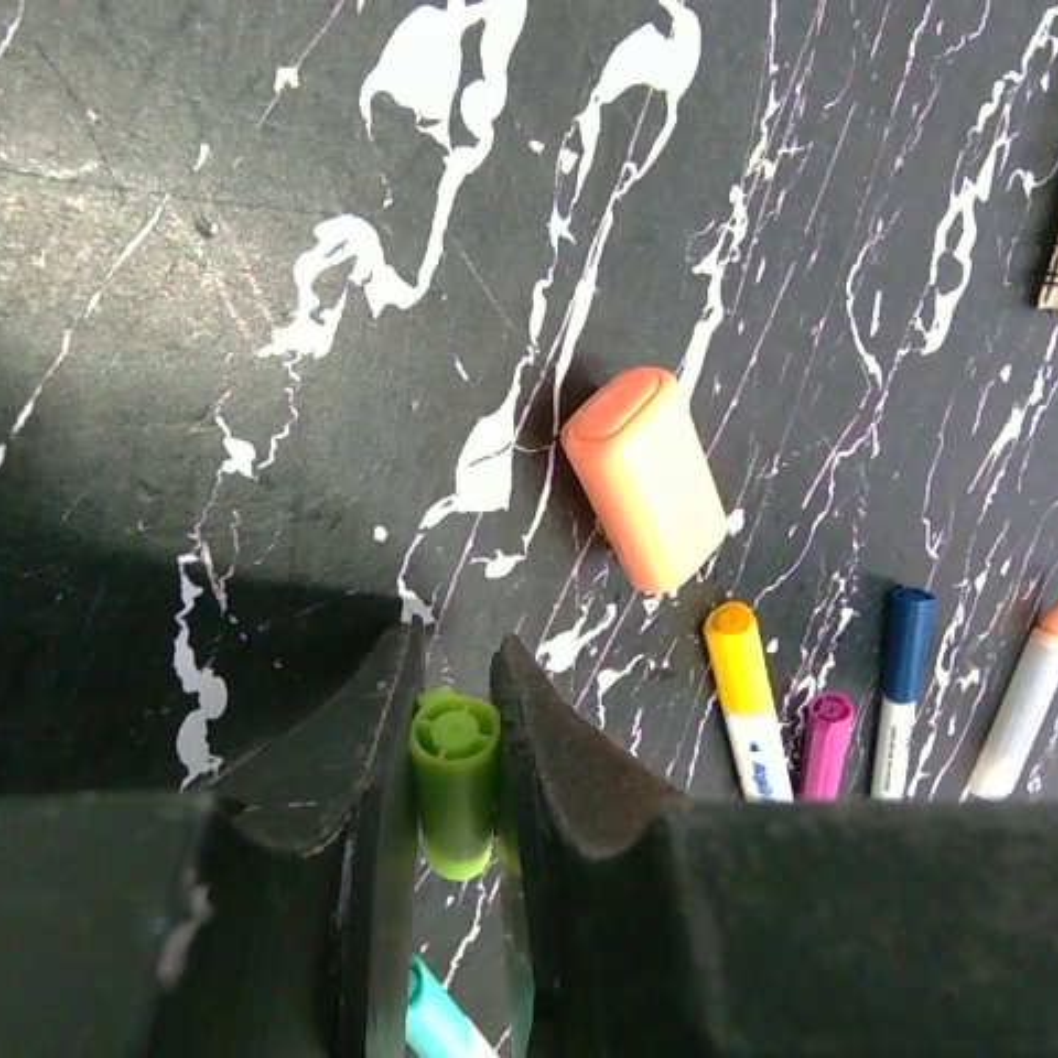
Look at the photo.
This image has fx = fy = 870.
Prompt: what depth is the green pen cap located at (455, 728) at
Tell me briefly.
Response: Maybe 118 millimetres.

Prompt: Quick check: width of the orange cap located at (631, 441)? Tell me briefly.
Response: Just about 22 millimetres.

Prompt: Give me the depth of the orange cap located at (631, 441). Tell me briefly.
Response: Close to 145 millimetres.

